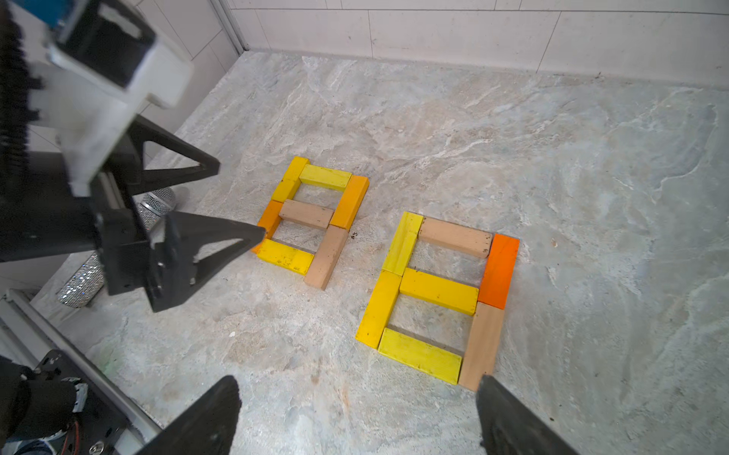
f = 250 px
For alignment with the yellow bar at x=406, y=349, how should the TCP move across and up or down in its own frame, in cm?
Right 6.0 cm; down 15.3 cm.
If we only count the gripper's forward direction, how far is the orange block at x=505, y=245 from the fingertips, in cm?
Approximately 22.9 cm.
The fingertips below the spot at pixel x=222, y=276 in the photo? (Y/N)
Y.
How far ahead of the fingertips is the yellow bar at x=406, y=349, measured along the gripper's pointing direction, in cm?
Approximately 15.4 cm.
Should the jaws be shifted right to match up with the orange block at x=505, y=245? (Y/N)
Y.
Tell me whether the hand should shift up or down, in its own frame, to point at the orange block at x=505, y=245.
Down.
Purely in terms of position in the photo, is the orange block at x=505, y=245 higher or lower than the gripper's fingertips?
Higher.
